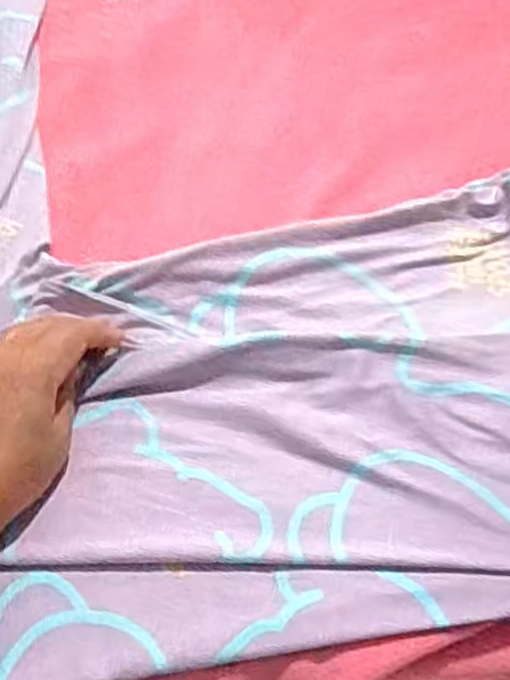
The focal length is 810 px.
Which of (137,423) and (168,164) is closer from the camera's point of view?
(137,423)

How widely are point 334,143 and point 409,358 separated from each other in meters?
0.197

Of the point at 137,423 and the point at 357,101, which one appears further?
the point at 357,101

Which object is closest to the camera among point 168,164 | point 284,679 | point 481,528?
point 284,679

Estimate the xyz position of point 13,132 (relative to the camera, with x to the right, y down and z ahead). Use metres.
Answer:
(-0.176, -0.145, 0.605)

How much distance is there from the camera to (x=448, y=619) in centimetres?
42.3

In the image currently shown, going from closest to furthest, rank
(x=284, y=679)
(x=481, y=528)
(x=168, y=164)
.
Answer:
(x=284, y=679), (x=481, y=528), (x=168, y=164)

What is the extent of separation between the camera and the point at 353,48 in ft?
2.203

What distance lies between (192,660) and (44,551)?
4.04 inches

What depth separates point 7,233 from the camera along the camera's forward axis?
1.818 feet

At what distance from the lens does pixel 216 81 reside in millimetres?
652

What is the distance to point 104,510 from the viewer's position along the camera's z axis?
44.8 centimetres

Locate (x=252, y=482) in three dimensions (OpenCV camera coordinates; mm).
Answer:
(-2, 84, 462)

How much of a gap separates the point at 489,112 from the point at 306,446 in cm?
31.1

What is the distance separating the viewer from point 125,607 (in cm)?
41.6

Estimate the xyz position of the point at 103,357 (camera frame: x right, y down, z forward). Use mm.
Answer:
(-97, 13, 512)

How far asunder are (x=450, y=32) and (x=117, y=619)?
0.508 m

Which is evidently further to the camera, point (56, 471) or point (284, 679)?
point (56, 471)

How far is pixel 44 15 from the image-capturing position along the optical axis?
0.668m

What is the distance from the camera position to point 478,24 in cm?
68.2

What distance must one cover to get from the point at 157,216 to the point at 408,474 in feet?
0.836

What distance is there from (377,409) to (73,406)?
0.183m

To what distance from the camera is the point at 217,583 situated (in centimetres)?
42.7
